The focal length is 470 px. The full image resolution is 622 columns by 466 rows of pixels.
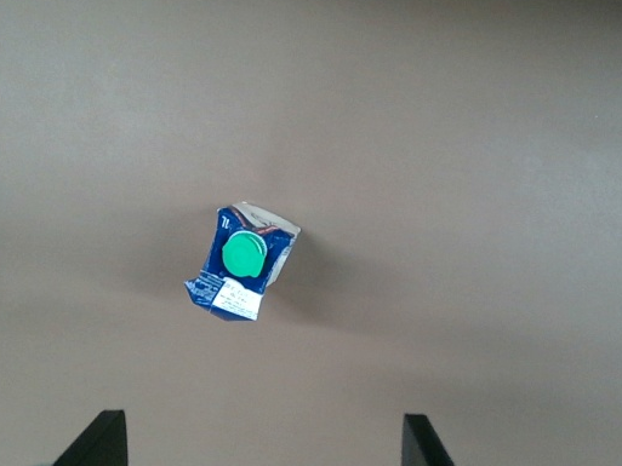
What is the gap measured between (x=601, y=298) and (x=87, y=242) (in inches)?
23.89

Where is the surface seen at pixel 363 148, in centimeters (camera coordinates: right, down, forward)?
(5.9, -9.5, 53.7)

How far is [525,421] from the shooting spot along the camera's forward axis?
55.9 centimetres

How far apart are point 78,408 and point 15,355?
102 millimetres

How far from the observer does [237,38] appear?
529 millimetres

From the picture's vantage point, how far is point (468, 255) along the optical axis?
0.54m

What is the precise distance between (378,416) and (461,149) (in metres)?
0.33

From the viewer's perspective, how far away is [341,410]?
1.838 feet

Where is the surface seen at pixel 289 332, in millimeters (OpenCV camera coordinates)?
(-26, 119, 554)

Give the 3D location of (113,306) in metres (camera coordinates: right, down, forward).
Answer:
(-0.238, 0.089, 0.554)

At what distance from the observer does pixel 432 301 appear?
1.801ft

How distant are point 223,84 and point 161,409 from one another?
1.301 ft

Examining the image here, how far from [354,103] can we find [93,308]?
0.39 meters

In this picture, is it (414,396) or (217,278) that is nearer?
(217,278)

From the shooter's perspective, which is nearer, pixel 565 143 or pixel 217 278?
pixel 217 278

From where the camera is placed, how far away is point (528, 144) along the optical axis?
1.753 feet

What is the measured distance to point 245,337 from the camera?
1.820 ft

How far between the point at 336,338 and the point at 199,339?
0.16m

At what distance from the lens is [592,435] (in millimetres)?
559

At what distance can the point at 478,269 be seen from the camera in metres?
0.55
